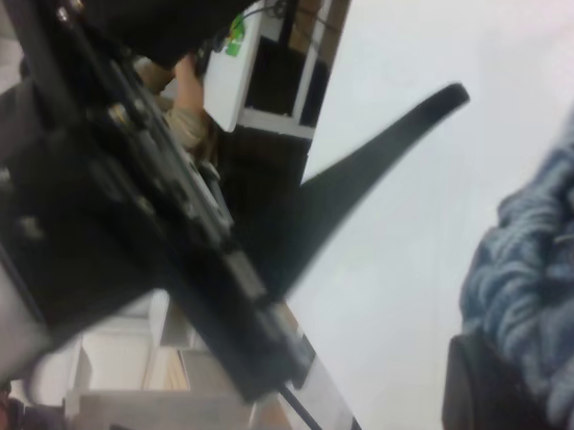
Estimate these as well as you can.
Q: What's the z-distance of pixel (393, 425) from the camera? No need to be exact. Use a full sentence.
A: Pixel (393, 425) appears at a camera distance of 23 inches.
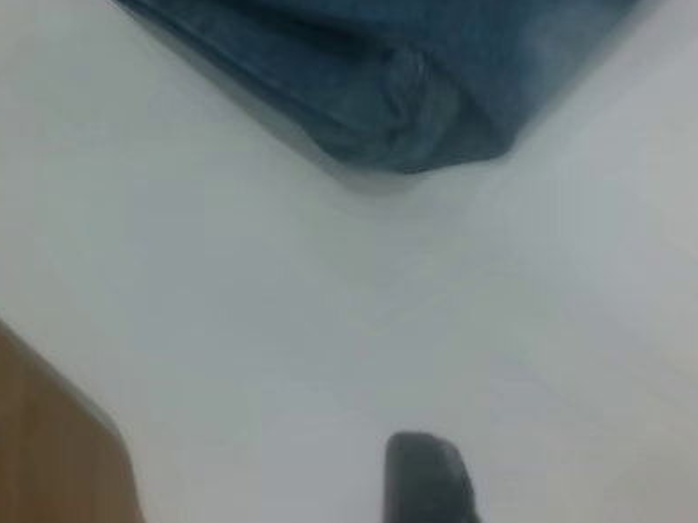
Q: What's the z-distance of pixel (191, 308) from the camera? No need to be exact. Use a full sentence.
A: Pixel (191, 308) appears at a camera distance of 17 inches.
